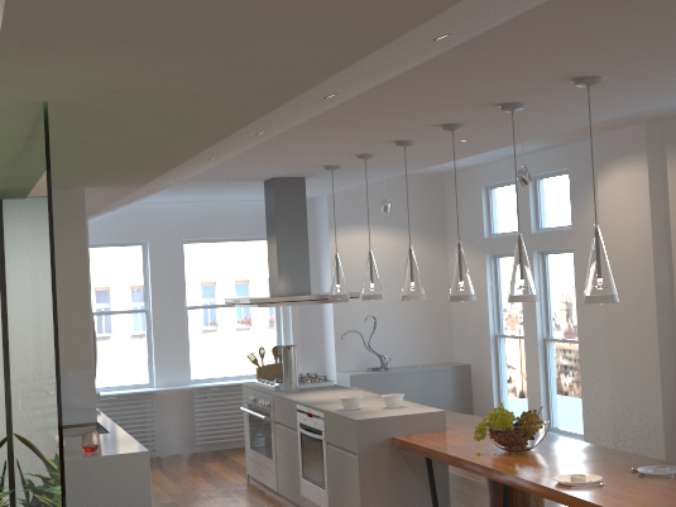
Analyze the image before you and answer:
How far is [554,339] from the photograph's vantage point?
32.3 feet

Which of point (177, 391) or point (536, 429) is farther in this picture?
point (177, 391)

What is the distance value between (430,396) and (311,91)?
8.11 m

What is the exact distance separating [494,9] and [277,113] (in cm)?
121

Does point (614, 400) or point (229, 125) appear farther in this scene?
point (614, 400)

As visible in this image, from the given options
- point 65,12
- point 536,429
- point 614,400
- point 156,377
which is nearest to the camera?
point 65,12

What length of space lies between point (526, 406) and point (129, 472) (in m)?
5.16

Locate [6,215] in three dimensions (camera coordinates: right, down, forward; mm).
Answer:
(-1680, -193, 5778)

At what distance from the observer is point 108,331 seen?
1130cm

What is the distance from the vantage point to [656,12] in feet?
11.9

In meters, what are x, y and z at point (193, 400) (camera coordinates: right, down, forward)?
(-1.44, 1.47, 11.35)

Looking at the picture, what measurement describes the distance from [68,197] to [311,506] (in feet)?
9.68

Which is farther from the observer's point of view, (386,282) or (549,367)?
(386,282)

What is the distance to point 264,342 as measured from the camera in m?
11.8

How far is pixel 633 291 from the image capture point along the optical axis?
27.3 ft

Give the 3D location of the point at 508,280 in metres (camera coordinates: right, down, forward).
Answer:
(1.65, 0.26, 10.76)

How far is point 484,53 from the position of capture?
4.20m

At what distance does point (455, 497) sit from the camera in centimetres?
841

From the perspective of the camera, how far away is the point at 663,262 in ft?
26.5

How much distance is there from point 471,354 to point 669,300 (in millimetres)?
3504

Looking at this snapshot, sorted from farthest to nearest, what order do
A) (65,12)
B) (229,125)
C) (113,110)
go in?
1. (229,125)
2. (113,110)
3. (65,12)

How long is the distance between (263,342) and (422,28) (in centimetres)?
937

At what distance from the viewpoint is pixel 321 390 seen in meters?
8.72
